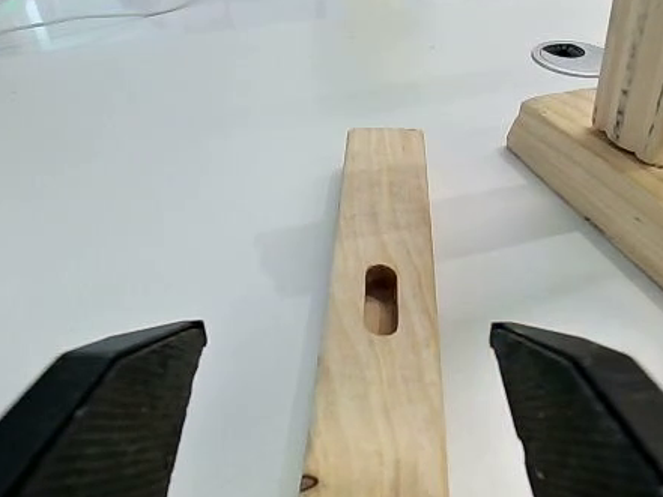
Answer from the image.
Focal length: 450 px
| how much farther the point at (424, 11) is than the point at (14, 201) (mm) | 201 |
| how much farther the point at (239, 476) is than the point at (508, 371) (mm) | 36 |
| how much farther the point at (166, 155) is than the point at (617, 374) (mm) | 184 |
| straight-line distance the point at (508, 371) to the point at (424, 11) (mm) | 403 |
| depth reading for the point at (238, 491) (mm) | 117 |
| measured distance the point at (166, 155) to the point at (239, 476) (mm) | 177 |
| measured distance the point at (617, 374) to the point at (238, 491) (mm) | 98 |
